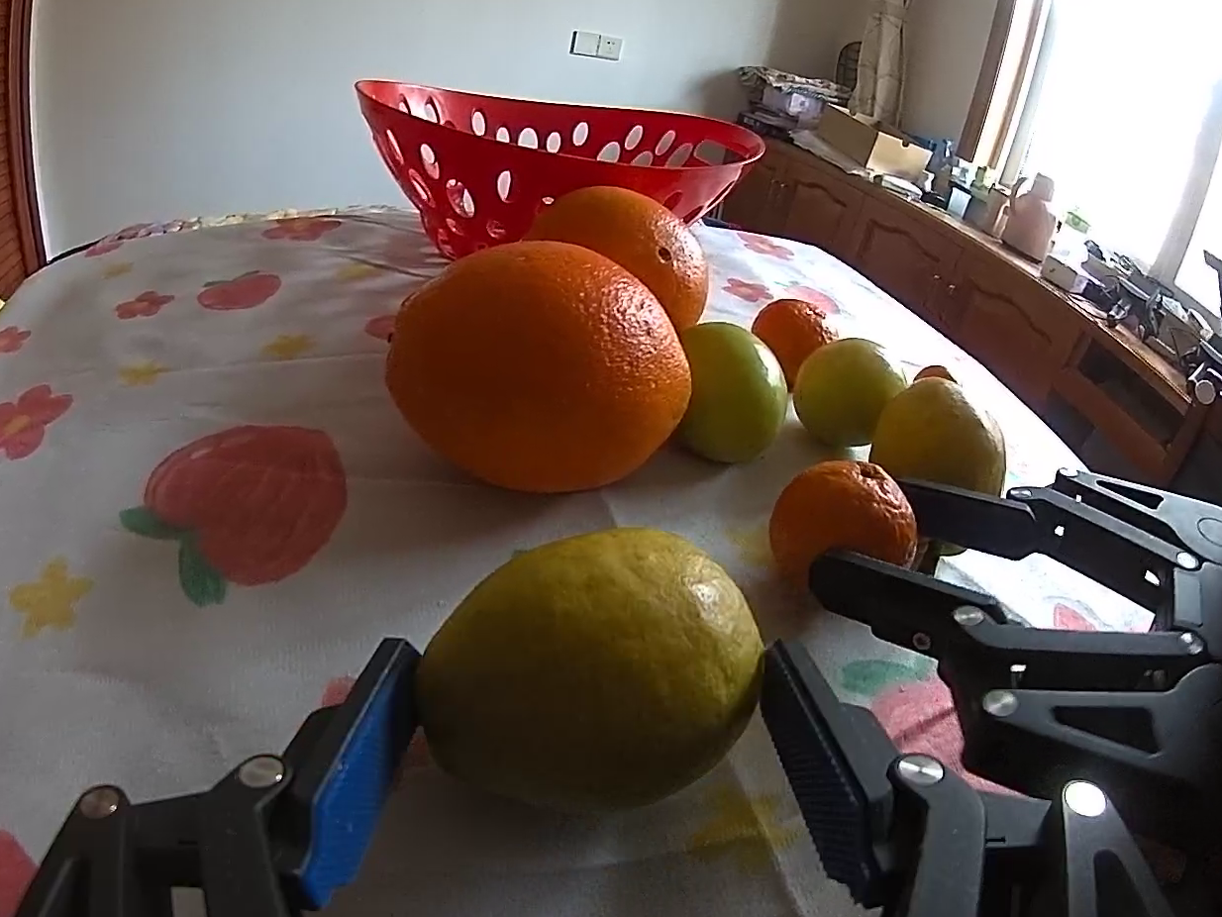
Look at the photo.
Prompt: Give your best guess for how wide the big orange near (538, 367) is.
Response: 7.9 cm.

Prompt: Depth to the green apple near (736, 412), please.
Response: 21.3 cm.

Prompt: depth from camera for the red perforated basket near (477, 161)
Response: 24.3 cm.

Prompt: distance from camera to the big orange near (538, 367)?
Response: 15.7 cm.

